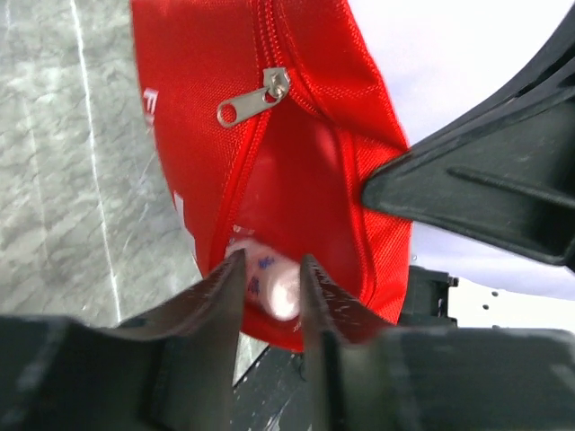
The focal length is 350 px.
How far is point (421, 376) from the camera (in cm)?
3.1
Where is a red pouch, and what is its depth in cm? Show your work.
Position in the image: (282, 174)
Edge pixels: (163, 165), (399, 155)
Size in pixels = sqrt((399 - 163)^2 + (165 - 155)^2) = 236 px
Real size ≈ 9.6 cm
Distance = focal length * real size / size in pixels = 350 * 9.6 / 236 = 14.2 cm
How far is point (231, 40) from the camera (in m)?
0.12
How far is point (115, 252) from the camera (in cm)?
27.8
